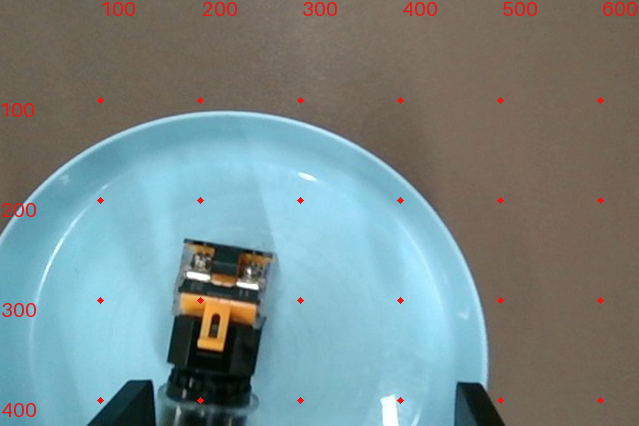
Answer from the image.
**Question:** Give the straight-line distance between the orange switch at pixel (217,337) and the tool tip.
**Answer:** 3.7 cm

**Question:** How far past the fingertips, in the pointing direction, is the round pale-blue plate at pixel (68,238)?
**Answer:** 2.8 cm

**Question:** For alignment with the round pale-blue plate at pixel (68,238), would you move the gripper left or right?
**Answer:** Left

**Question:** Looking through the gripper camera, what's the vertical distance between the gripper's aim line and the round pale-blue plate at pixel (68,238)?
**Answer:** Up: 5.2 cm

